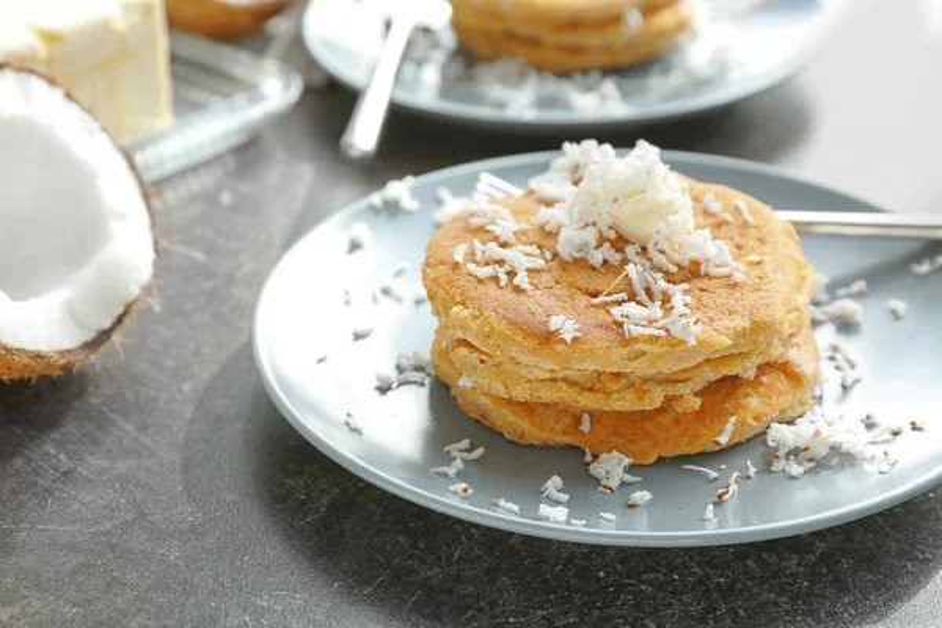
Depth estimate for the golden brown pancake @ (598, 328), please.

approx. 0.512 m

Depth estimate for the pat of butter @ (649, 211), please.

approx. 0.535 m

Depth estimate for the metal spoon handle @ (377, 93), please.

approx. 0.646 m

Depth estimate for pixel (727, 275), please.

approx. 0.535 m

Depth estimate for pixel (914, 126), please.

approx. 0.770 m

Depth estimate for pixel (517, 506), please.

approx. 0.496 m

